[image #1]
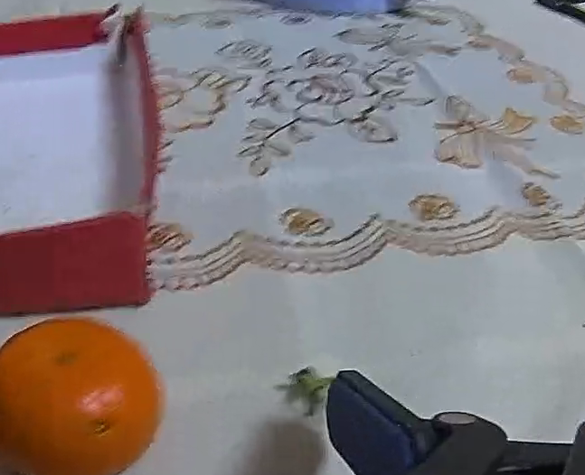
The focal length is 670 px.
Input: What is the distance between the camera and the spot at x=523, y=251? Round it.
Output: The depth is 0.25m.
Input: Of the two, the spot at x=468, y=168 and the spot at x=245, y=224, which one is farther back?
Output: I'd go with the spot at x=468, y=168.
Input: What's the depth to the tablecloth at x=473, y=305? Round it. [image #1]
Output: Maybe 0.22m.
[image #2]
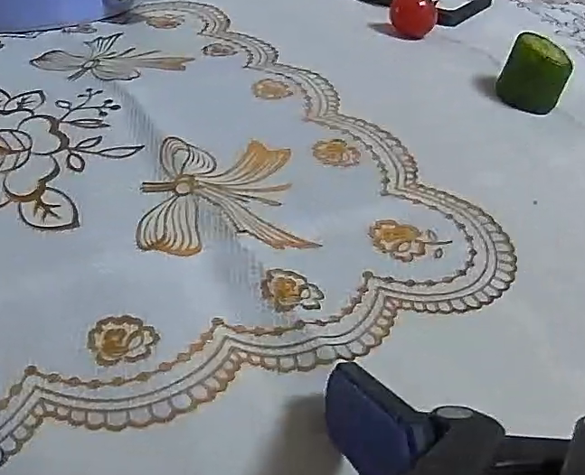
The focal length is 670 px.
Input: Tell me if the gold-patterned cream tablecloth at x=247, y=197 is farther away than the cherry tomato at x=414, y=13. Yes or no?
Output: No
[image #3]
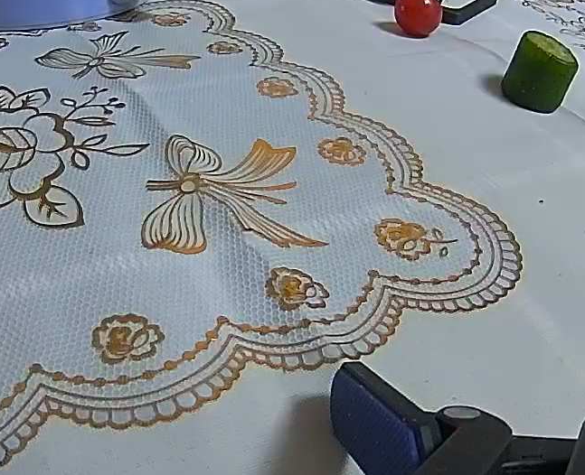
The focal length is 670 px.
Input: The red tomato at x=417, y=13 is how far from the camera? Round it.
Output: The camera is 0.37m from the red tomato at x=417, y=13.
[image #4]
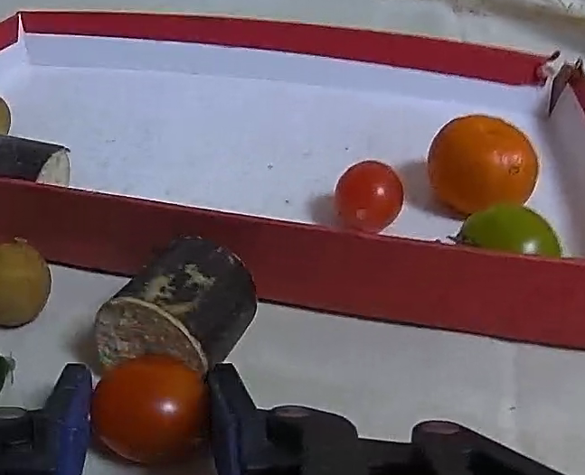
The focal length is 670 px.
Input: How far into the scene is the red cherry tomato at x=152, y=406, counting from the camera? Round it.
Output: 0.14m.
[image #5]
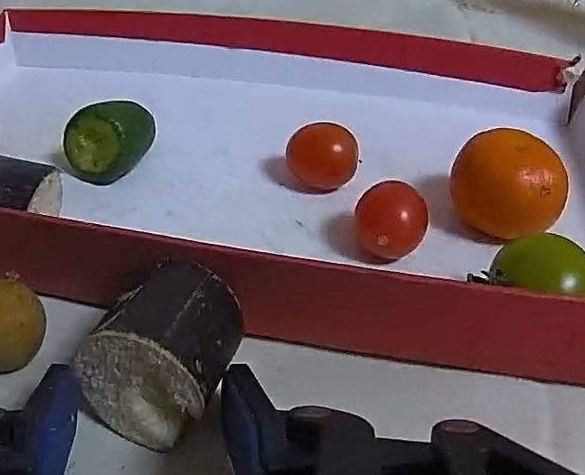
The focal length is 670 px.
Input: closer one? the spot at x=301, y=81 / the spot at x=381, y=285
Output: The spot at x=381, y=285 sits closer.
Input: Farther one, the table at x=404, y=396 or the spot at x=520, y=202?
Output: The spot at x=520, y=202 is more distant.
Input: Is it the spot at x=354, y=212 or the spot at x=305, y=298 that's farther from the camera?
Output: The spot at x=354, y=212 lies farther out.
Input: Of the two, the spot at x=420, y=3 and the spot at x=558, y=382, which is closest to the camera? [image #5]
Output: The spot at x=558, y=382, I think.
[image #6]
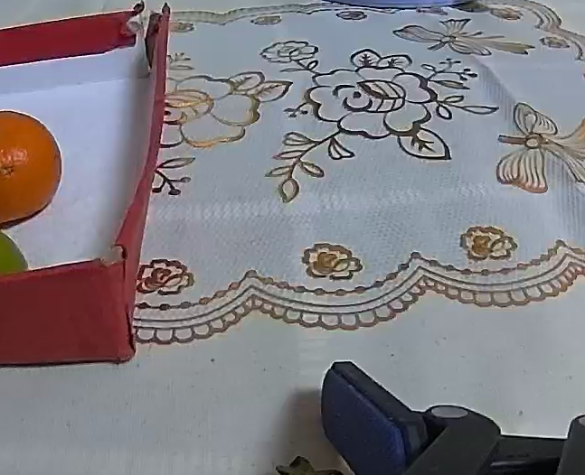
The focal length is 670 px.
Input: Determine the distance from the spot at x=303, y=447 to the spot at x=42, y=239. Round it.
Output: Straight line: 0.12m.
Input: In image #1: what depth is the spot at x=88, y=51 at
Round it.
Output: Estimated at 0.34m.
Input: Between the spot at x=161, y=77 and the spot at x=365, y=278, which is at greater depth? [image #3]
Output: Farther: the spot at x=161, y=77
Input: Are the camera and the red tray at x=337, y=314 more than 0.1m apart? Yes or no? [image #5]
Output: Yes
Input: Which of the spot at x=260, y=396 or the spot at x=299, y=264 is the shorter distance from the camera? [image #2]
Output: That would be the spot at x=260, y=396.
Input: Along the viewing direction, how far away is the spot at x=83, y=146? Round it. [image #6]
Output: 0.27m from the camera.
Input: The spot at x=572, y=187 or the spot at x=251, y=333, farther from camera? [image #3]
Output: Probably the spot at x=572, y=187.
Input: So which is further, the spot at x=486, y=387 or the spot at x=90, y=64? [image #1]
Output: That's the spot at x=90, y=64.
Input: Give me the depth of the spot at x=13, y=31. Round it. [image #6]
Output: I'd say 0.30m.
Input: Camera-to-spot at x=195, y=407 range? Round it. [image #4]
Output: Approximately 0.14m.
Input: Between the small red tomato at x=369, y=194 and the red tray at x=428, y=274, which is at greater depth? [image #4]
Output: The small red tomato is further.
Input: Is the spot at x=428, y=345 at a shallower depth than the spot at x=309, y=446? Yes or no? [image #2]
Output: No
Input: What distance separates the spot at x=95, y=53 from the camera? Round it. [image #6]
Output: The camera is 0.31m from the spot at x=95, y=53.
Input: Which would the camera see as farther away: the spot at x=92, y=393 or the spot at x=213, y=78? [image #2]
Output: My answer is the spot at x=213, y=78.
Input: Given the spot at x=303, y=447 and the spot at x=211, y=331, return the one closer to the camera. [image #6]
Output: Should be the spot at x=303, y=447.
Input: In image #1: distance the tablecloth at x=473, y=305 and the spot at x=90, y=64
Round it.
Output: I get 0.24m.
